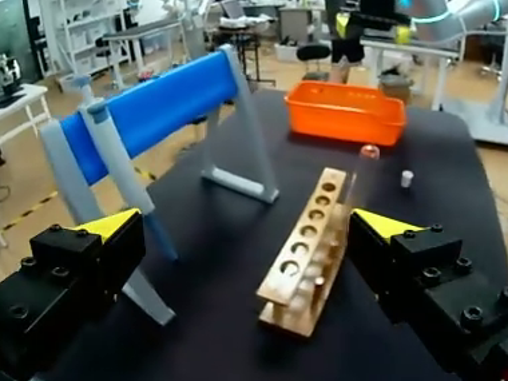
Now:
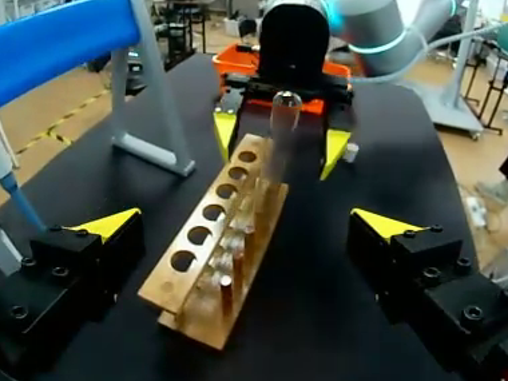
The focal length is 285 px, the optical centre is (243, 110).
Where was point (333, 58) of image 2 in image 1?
[383, 81]
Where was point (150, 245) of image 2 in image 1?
[247, 260]
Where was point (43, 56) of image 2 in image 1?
[167, 114]
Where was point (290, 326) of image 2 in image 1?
[360, 318]
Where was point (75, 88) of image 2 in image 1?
hidden
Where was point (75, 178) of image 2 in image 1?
[171, 207]
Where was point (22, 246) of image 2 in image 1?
hidden
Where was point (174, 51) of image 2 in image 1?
hidden
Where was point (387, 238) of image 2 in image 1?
on the gripper
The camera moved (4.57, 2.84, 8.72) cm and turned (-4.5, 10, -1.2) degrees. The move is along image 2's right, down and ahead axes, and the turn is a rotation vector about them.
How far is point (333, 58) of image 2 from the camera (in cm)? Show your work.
Match in image 1: (383, 81)
Lens distortion: too large to triangulate
Depth ≈ 234.8 cm
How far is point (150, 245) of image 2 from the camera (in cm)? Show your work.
Match in image 1: (247, 260)
Lens distortion: too large to triangulate
Depth ≈ 30.4 cm
